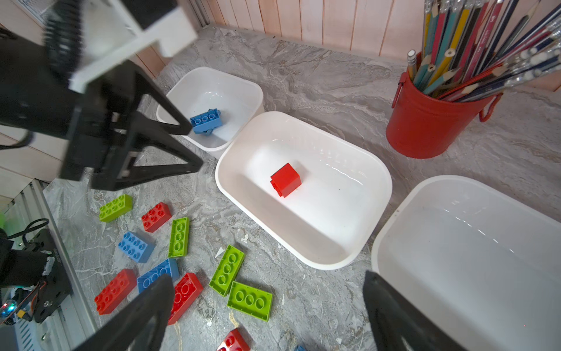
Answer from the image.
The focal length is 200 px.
If the photo were rotated 180 degrees, which side would the lime green lego at column 180, row 224 end up on, right or left?
a) right
b) left
a

Seen from the wrist camera, if the arm fetches the green brick at column 232, row 259 and brings it back to the gripper's starting point, is the trip back a move to the left?
a) no
b) yes
a

